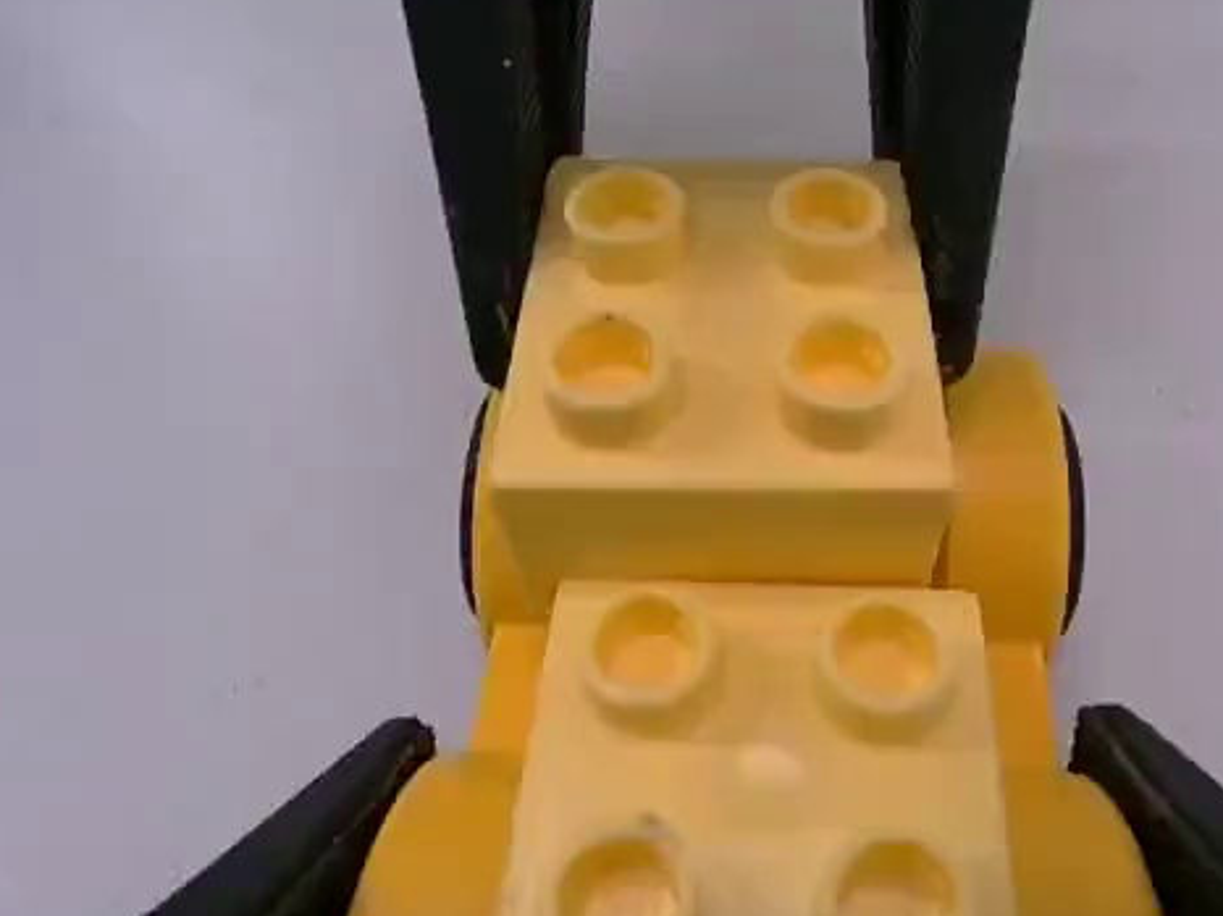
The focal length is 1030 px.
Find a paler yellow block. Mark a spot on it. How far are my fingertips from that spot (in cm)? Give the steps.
Where the fingertips would meet: pixel (763, 772), depth ~ 9.5 cm
Paler yellow block: pixel (762, 804), depth ~ 6.6 cm
Ahead = object depth - fingertip depth = 6.6 - 9.5 = -2.9 cm
Right of the fingertips ~ 0.0 cm
Down from the fingertips ~ -0.9 cm
Straight-line distance = sqrt(ahead**2 + right**2 + down**2) = sqrt((-2.9)**2 + 0.0**2 + (-0.9)**2) = 3.0 cm
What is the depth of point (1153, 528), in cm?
12.8
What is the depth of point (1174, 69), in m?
0.20
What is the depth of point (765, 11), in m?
0.21
